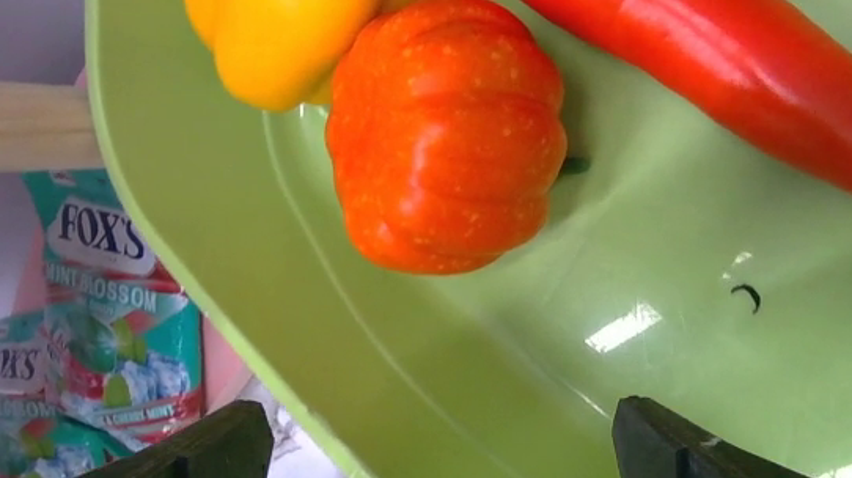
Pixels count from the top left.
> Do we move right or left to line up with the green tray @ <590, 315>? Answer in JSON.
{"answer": "right"}
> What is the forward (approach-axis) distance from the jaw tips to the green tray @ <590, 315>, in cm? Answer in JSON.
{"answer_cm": 6.4}
